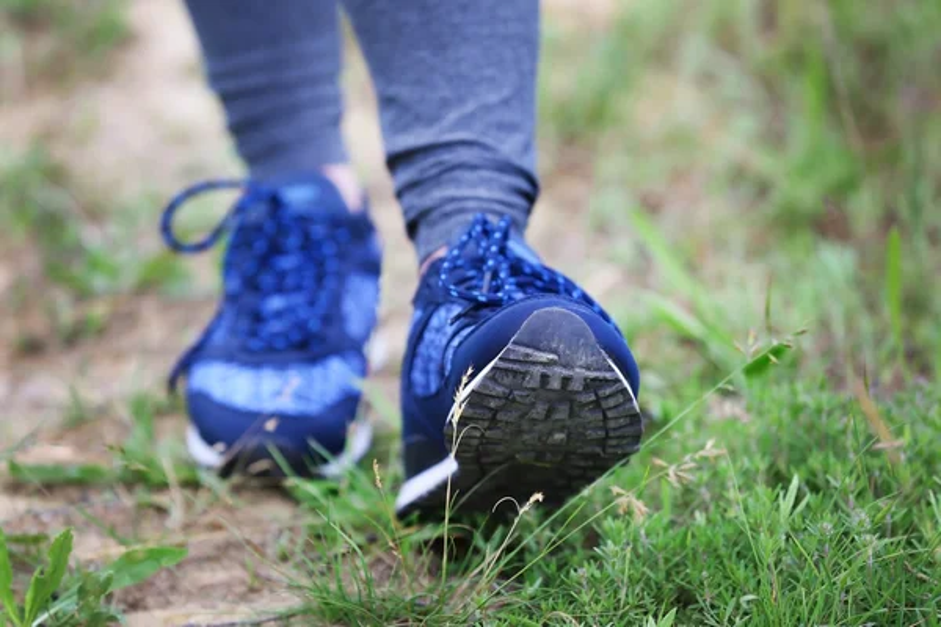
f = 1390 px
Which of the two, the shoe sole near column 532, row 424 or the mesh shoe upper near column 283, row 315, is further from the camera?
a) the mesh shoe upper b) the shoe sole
a
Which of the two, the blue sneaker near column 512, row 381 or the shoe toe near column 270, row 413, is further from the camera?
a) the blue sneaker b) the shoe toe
b
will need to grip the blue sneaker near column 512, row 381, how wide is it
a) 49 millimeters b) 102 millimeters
b
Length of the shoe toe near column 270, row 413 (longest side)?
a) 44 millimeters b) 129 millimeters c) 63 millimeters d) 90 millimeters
d
